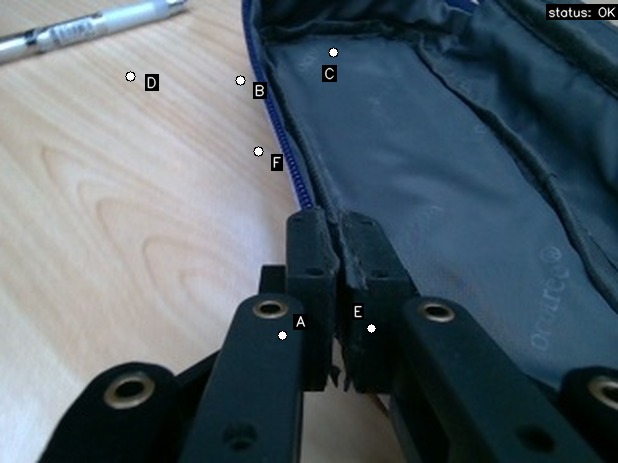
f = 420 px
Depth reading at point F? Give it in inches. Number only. 7.4
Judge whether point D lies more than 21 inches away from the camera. No
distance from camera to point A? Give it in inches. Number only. 2.6
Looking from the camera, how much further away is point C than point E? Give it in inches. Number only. 5.9
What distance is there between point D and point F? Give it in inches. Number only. 3.6
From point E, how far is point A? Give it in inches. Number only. 0.8
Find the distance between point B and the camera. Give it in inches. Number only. 8.7
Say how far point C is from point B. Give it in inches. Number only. 2.1
